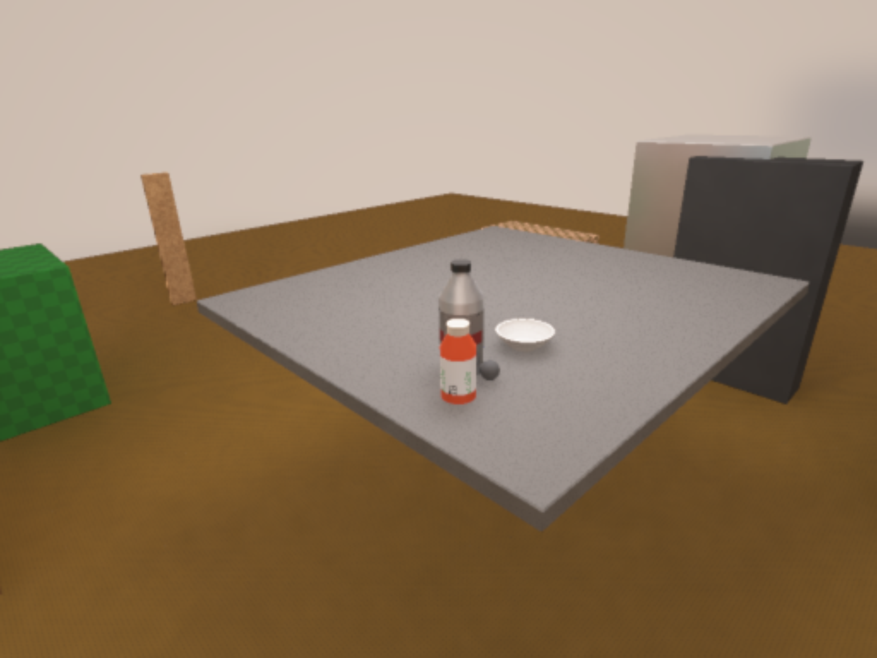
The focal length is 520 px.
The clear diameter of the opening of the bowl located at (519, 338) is 9cm.
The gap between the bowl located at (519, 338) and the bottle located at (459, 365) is 13cm.
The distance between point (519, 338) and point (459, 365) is 24cm.
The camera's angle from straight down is 67°.
